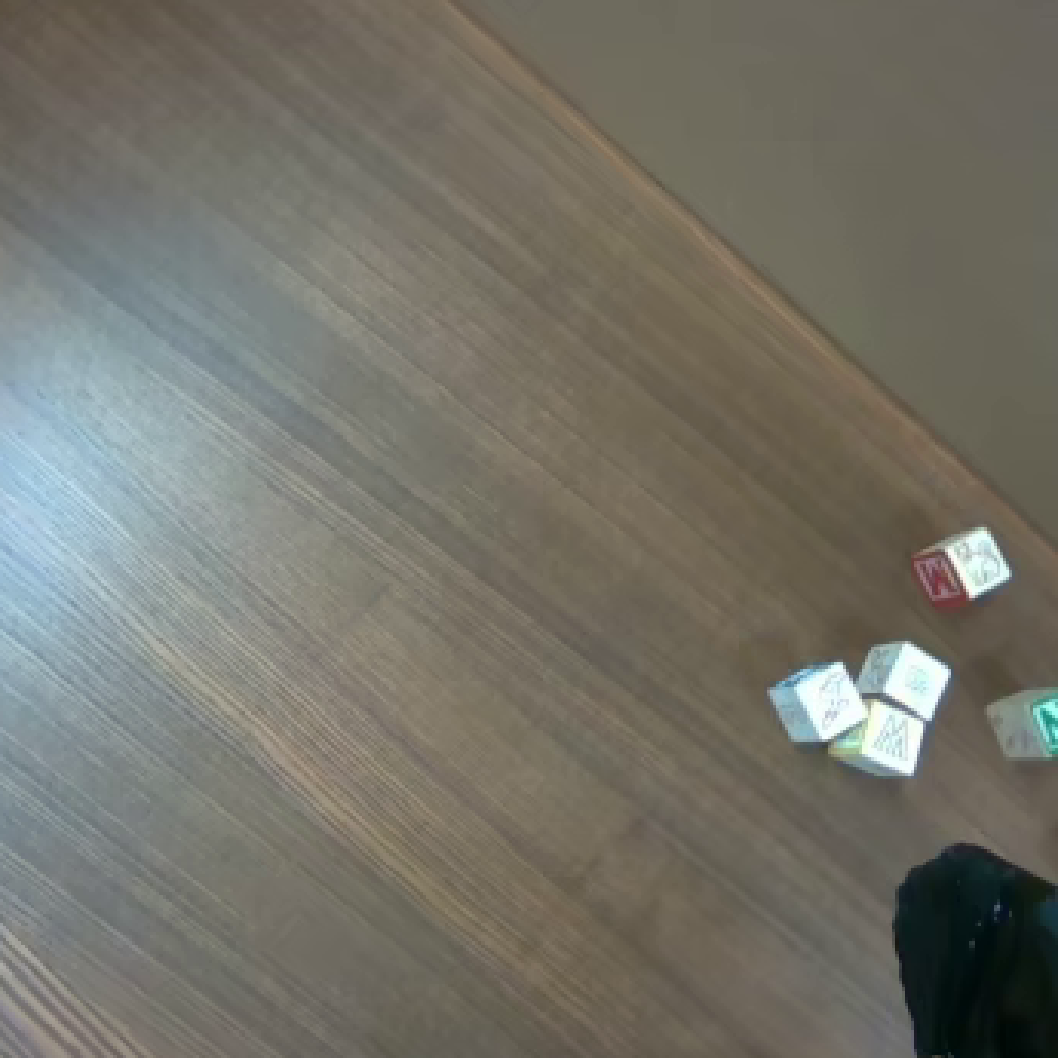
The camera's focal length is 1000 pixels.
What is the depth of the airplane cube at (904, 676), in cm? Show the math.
Actual size ≈ 3.9 cm
Edges: (866, 659), (939, 692)
Size in pixels = √((939 - 866)² + (692 - 659)²) = 80 px
Depth = focal length · actual size / size in pixels = 1000 · 3.9 / 80 = 48.8 cm
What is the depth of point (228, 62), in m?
0.53
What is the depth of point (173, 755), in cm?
45.0
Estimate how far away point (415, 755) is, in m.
0.47
